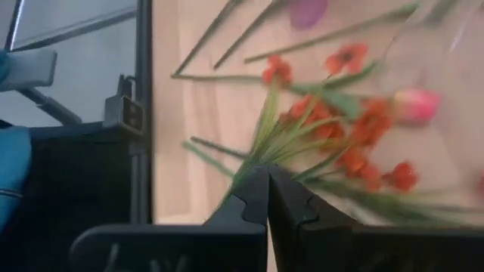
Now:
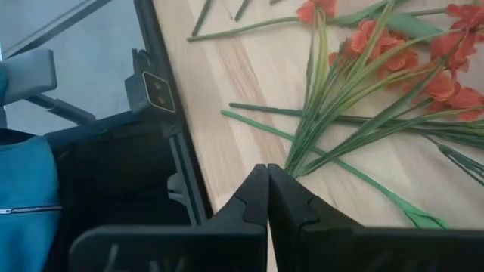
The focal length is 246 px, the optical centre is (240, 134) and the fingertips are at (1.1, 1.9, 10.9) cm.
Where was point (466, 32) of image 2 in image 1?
[376, 119]
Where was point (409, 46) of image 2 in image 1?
[337, 120]
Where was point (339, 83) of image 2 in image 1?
[280, 138]
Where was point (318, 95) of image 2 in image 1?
[262, 144]
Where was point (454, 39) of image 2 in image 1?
[366, 123]
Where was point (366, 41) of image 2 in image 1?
[304, 110]
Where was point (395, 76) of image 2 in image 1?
[323, 142]
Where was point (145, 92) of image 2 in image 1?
[119, 113]
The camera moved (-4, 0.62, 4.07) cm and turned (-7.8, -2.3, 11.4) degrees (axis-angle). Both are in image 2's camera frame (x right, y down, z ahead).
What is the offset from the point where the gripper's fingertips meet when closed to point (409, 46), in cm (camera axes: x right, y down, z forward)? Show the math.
Same point in image 1: (337, 120)
Lens distortion: small
Corrected for the turn = (337, 120) rotated by (7.8, 2.3, -11.4) degrees = (343, 65)
Parallax in x = 343 - 409 = -66 px
Pixels from centre = 343 - 240 = 103 px
Depth = (focal length * move right - pixels from centre * move ahead) / parallax = (246 * (-4) - 103 * 4.07) / (-66) = (-984 - 419.21) / (-66) = -1403.21 / (-66) = 21.3 cm
Right of the camera ~ 14.8 cm
Down from the camera ~ -7.7 cm
Offset = (right, down, depth) - fingertips = (14.8, -7.7, 21.3) - (1.1, 1.9, 10.9) = (13.7, -9.6, 10.4) cm
Would the fingertips close on that exact spot? no
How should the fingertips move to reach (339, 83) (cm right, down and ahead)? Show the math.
Same point in image 1: (280, 138)
Lens distortion: small
Corrected for the turn = (280, 138) rotated by (7.8, 2.3, -11.4) degrees = (287, 95)
Parallax in x = 287 - 339 = -52 px
Pixels from centre = 287 - 240 = 47 px
Depth = (focal length * move right - pixels from centre * move ahead) / parallax = (246 * (-4) - 47 * 4.07) / (-52) = (-984 - 191.29) / (-52) = -1175.29 / (-52) = 22.6 cm
Right of the camera = (x - centre x) * depth / focal length = (339 - 240) * 22.6 / 246 = 9.1 cm
Down from the camera = (y - centre y) * depth / focal length = (83 - 134) * 22.6 / 246 = -4.7 cm
Offset = (right, down, depth) - fingertips = (9.1, -4.7, 22.6) - (1.1, 1.9, 10.9) = (8.0, -6.6, 11.7) cm
Would the fingertips close on that exact spot? no
